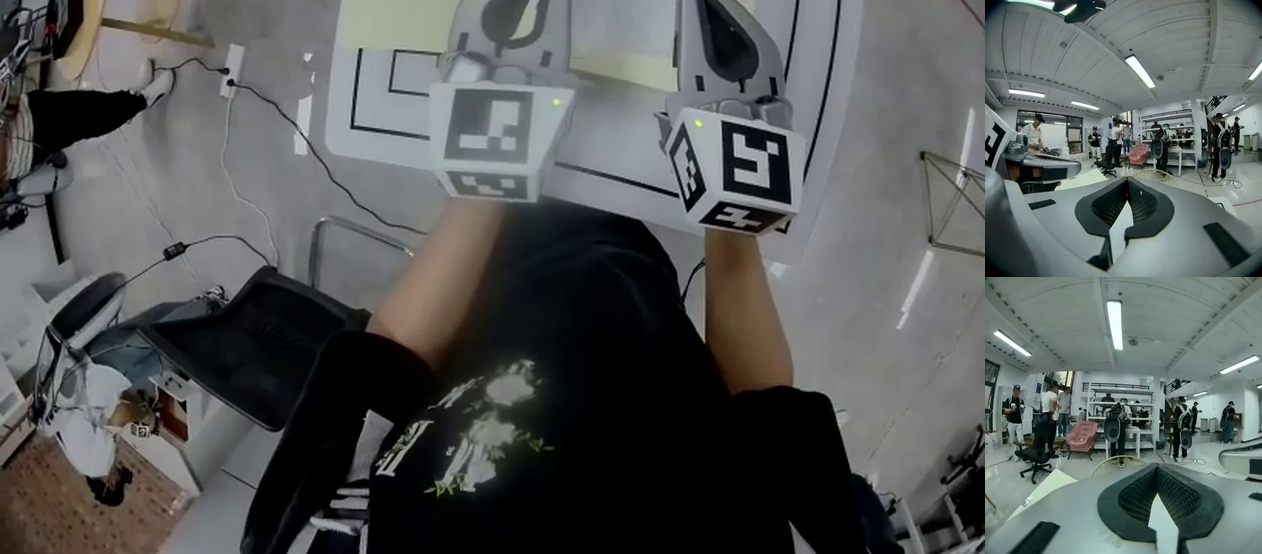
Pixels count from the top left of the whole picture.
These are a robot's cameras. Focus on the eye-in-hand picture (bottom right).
**Question:** Work out how far pixel (1076, 354) is from the camera's viewpoint.
**Answer:** 2.94 meters

**Question:** Is pixel (1238, 428) more distant from the camera than 1.3 meters?
**Answer:** yes

**Question:** How far is pixel (1076, 368) from me, looking through this camera?
**Answer:** 3.49 meters

**Question:** depth of pixel (1156, 402)
**Answer:** 3.19 meters

**Question:** Tell me how far it is between pixel (1076, 354) and pixel (1076, 368).
**Answer:** 0.62 meters

**Question:** Checking: how far is pixel (1245, 411) from pixel (1156, 402)?
**Answer:** 3.72 meters

**Question:** How far from the camera would you say pixel (1155, 400) is?
**Answer:** 3.19 meters

**Question:** Find the distance between pixel (1155, 400) and pixel (1157, 455).
**Answer:** 1.71 meters

